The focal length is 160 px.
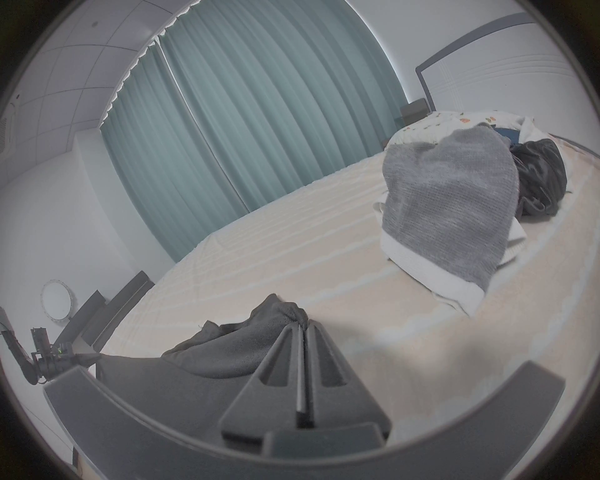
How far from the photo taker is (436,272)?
0.121m

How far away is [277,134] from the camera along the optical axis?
118.4 cm

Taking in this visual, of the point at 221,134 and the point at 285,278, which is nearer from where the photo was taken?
the point at 285,278

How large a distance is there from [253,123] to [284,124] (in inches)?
10.64

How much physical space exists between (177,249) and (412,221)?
2.494m

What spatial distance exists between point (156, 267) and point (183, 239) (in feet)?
1.984

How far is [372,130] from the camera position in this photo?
3.616ft

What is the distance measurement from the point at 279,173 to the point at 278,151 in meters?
0.188

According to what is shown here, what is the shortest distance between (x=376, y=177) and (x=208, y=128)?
1504 millimetres

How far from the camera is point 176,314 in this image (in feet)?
1.124

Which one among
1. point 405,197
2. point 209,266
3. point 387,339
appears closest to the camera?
point 387,339

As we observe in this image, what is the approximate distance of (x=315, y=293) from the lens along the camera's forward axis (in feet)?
0.682

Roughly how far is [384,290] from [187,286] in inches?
23.18

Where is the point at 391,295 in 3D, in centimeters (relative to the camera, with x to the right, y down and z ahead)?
(9.6, 5.8, 15.0)

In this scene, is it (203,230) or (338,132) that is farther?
(203,230)

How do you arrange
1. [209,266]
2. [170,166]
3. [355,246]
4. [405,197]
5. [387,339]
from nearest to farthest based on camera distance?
1. [387,339]
2. [405,197]
3. [355,246]
4. [209,266]
5. [170,166]

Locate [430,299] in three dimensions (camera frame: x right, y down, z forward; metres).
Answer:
(0.124, 0.056, 0.123)

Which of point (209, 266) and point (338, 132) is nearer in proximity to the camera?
point (209, 266)

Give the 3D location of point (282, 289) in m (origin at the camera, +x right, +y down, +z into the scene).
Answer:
(-0.028, 0.077, 0.247)

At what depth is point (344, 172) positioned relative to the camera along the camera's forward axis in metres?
0.766

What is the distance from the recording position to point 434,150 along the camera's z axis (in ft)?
0.486

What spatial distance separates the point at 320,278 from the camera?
22.7 centimetres

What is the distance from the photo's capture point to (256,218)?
0.831 meters
